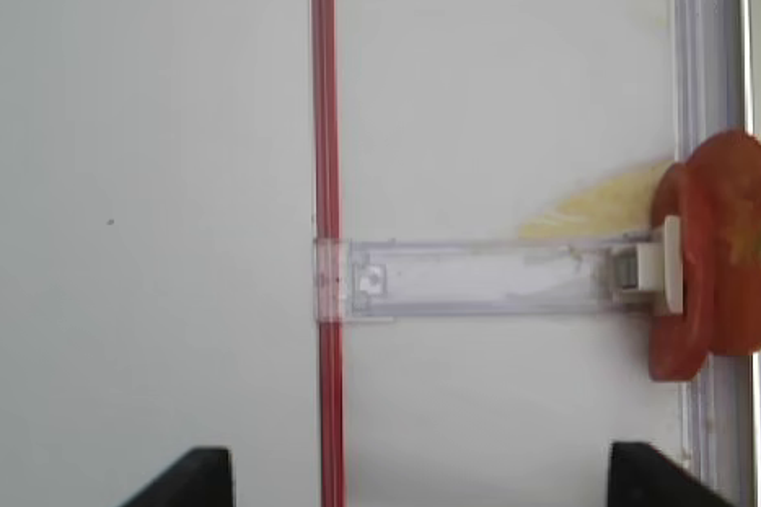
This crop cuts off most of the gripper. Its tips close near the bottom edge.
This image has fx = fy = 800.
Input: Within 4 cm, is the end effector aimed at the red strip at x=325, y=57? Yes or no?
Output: no
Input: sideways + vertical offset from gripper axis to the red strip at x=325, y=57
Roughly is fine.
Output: Shift 2 in left and 2 in up.
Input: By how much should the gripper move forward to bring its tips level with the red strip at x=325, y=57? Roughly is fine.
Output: 11 in ahead.
